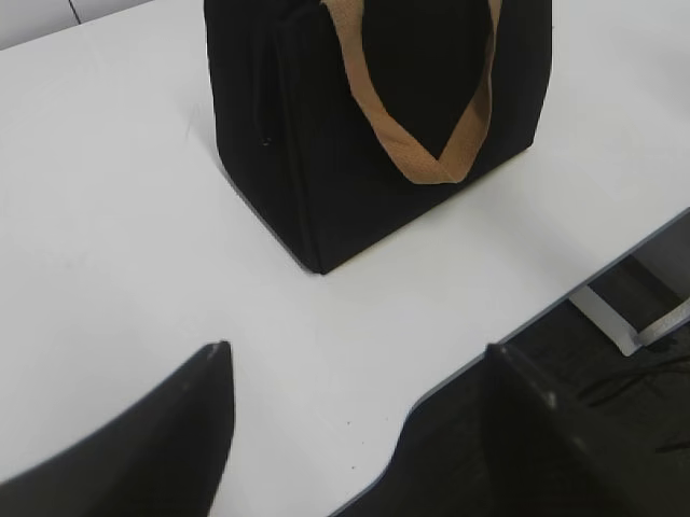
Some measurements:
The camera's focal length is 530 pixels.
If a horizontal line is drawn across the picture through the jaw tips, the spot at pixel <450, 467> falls below it.
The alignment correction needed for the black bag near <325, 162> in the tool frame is 1.8 cm left and 0.3 cm up.
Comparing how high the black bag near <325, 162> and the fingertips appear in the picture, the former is higher.
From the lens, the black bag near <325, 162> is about 33.8 cm away.
